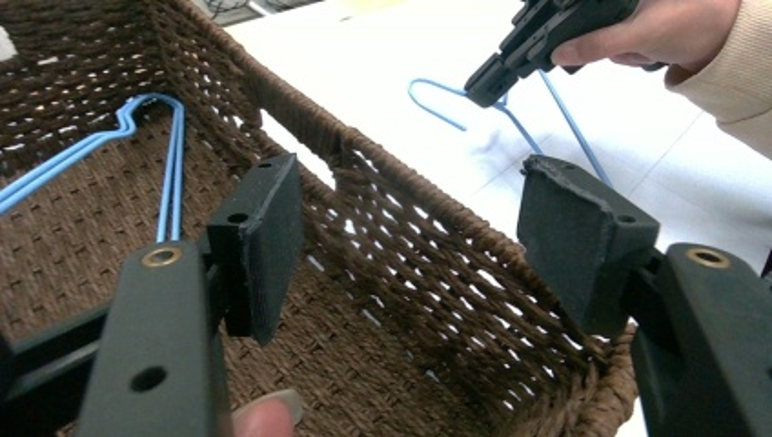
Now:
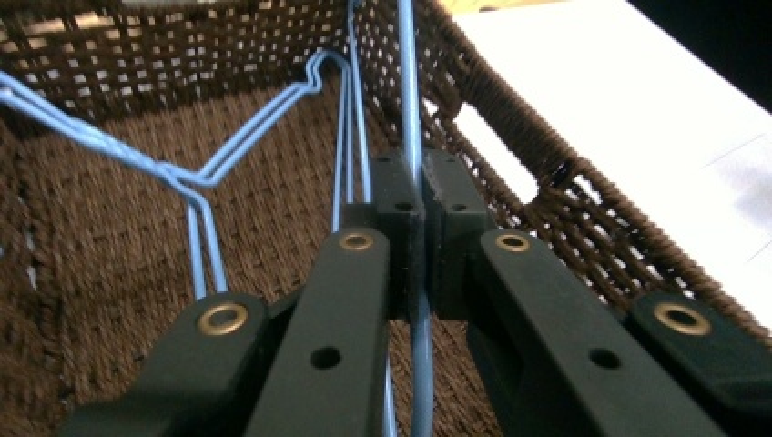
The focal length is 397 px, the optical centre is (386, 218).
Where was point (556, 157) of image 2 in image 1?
[328, 135]
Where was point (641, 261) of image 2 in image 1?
[427, 219]
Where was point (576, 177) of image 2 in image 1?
[351, 150]
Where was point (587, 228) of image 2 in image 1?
[380, 200]
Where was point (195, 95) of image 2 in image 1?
[3, 171]
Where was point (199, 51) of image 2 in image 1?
out of view
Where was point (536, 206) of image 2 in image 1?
[338, 192]
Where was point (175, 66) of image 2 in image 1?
out of view
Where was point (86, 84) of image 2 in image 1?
out of view
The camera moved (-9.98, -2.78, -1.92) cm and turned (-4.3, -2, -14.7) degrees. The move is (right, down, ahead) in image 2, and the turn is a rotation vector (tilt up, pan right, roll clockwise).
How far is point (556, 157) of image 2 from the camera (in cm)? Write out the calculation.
Match in image 1: (328, 135)
Lens distortion: small
Corrected for the turn = (328, 135) rotated by (4.3, 2, 14.7) degrees = (368, 93)
Parallax in x = 368 - 556 = -188 px
Pixels from centre = 368 - 386 = -18 px
Depth = (focal length · move right - pixels from centre · move ahead) / parallax = (397 · (-9.98) - (-18) · (-1.92)) / (-188) = (-3962.06 - 34.56) / (-188) = -3996.62 / (-188) = 21.3 cm
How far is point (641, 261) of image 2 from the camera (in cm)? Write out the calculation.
Match in image 1: (427, 219)
Lens distortion: small
Corrected for the turn = (427, 219) rotated by (4.3, 2, 14.7) degrees = (443, 202)
Parallax in x = 443 - 641 = -198 px
Pixels from centre = 443 - 386 = 57 px
Depth = (focal length · move right - pixels from centre · move ahead) / parallax = (397 · (-9.98) - 57 · (-1.92)) / (-198) = (-3962.06 - (-109.44)) / (-198) = -3852.62 / (-198) = 19.5 cm
